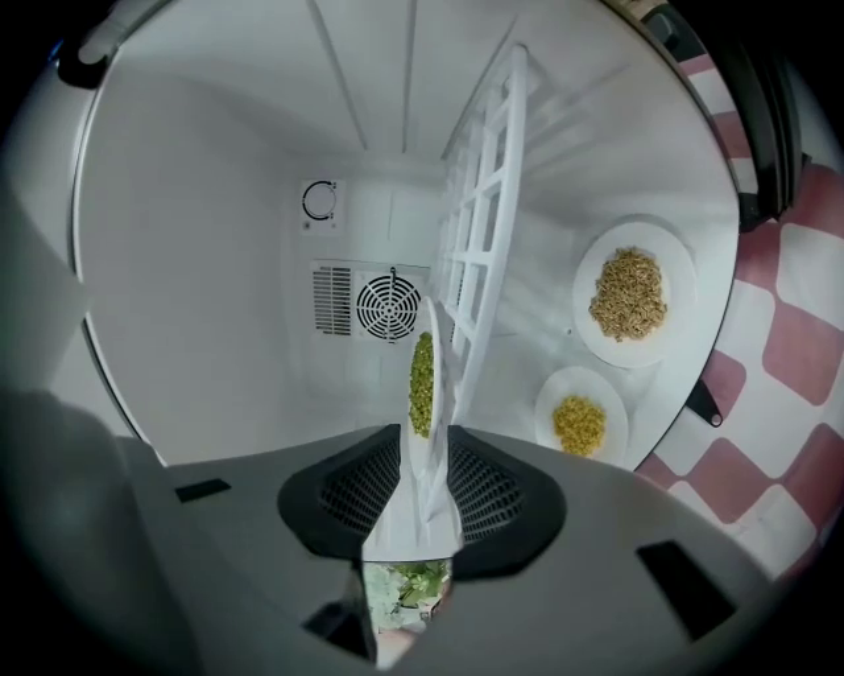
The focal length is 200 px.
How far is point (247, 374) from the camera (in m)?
0.156
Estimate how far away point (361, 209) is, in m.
0.199
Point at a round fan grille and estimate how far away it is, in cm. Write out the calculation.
Position in the image: (388, 304)
Edge pixels: (379, 337), (393, 280)
Apparent size = √((393 - 379)² + (337 - 280)²) = 59 px
Actual size ≈ 7.3 cm
Depth = focal length × actual size / apparent size = 200 × 7.3 / 59 = 24.7 cm
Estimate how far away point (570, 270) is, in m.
0.242
